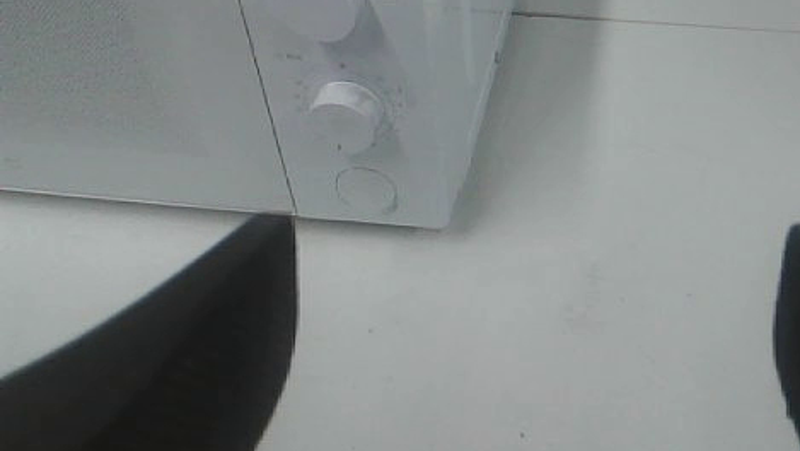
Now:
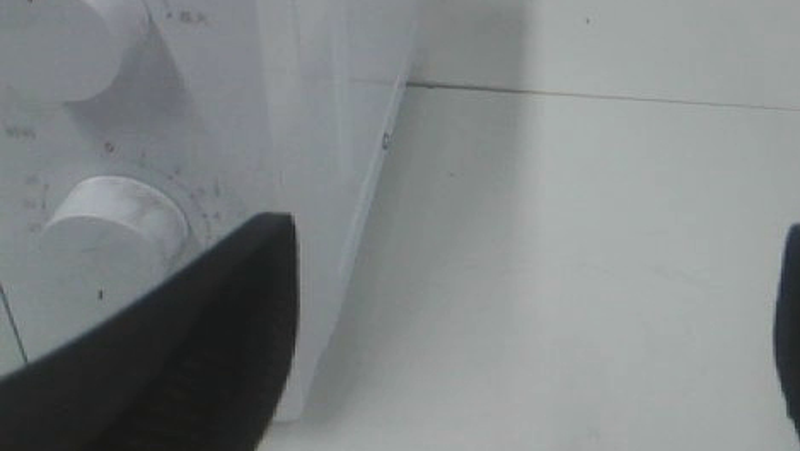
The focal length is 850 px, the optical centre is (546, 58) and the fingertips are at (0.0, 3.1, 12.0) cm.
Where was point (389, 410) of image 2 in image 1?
[500, 226]
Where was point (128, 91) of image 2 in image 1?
[353, 35]
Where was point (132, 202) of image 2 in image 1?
[355, 96]
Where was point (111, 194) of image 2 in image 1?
[344, 91]
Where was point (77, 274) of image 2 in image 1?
[325, 135]
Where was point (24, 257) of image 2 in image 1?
[295, 125]
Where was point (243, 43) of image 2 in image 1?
[415, 8]
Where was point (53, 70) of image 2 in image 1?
[319, 26]
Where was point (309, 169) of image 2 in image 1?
[449, 77]
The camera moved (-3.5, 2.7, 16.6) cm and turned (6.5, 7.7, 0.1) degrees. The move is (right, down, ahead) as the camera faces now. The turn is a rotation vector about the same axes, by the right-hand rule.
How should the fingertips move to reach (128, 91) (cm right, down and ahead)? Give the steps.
Match in image 1: (353, 35)
Lens distortion: small
With the camera's turn undone = (353, 35) rotated by (-6.5, -7.7, -0.1) degrees = (227, 133)
Parallax in x = 227 - 128 = 99 px
Pixels from centre = 227 - 546 = -319 px
Depth = (focal length × move right - pixels from centre × move ahead) / parallax = (850 × (-3.5) - (-319) × 16.6) / 99 = (-2975 - (-5295.4)) / 99 = 2320.4 / 99 = 23.4 cm
Right of the camera = (x - centre x) × depth / focal length = (128 - 546) × 23.4 / 850 = -11.5 cm
Down from the camera = (y - centre y) × depth / focal length = (91 - 58) × 23.4 / 850 = 0.9 cm
Offset = (right, down, depth) - fingertips = (-11.5, 0.9, 23.4) - (0.0, 3.1, 12.0) = (-11.5, -2.2, 11.4) cm
Is that point where the fingertips would close? no
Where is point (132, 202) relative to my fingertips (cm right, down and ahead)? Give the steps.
Match in image 1: (355, 96)
Lens distortion: small
With the camera's turn undone = (355, 96) rotated by (-6.5, -7.7, -0.1) degrees = (227, 198)
Parallax in x = 227 - 132 = 95 px
Pixels from centre = 227 - 546 = -319 px
Depth = (focal length × move right - pixels from centre × move ahead) / parallax = (850 × (-3.5) - (-319) × 16.6) / 95 = (-2975 - (-5295.4)) / 95 = 2320.4 / 95 = 24.4 cm
Right of the camera ≈ -11.7 cm
Down from the camera ≈ 4.1 cm
Offset = (right, down, depth) - fingertips = (-11.7, 4.1, 24.4) - (0.0, 3.1, 12.0) = (-11.7, 1.0, 12.4) cm
Is that point where the fingertips would close? no
